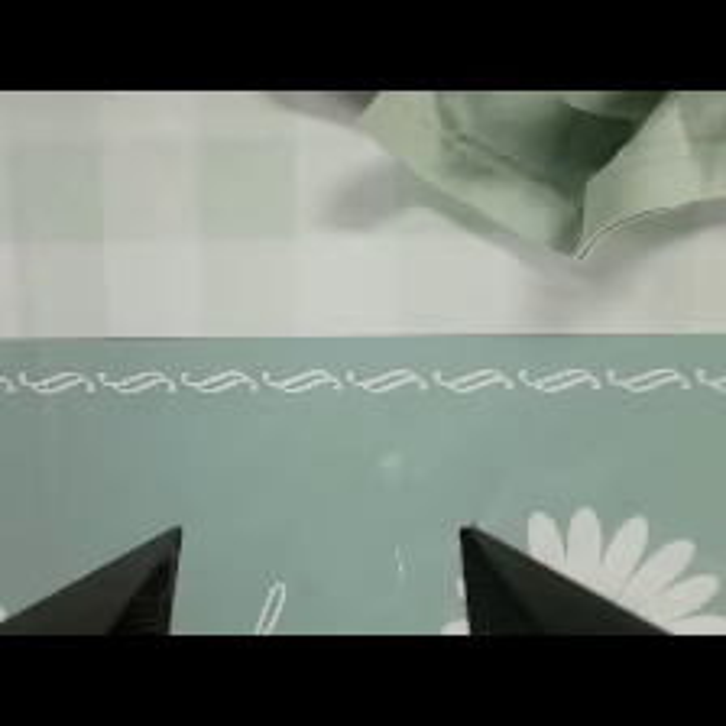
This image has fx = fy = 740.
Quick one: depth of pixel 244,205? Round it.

roughly 12 inches

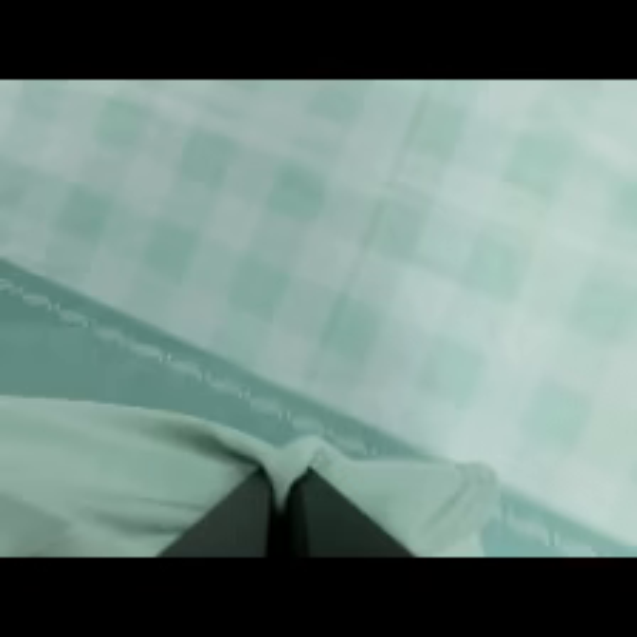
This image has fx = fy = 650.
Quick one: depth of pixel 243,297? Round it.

roughly 20 inches

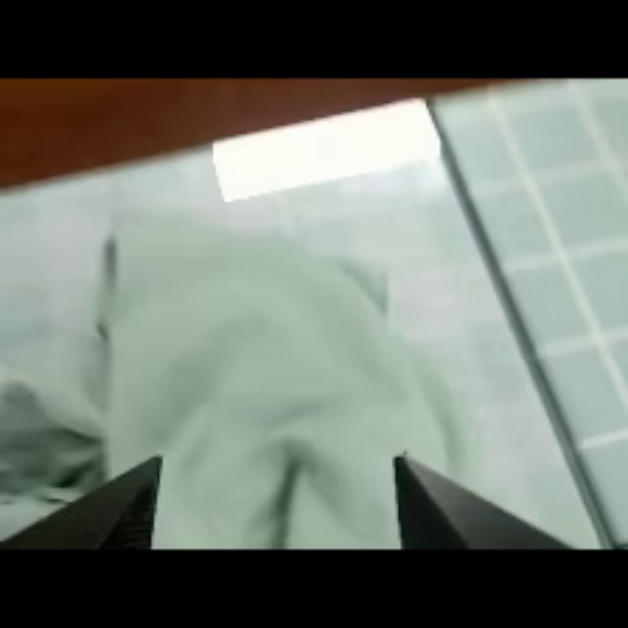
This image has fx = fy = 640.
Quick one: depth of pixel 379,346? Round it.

roughly 13 inches

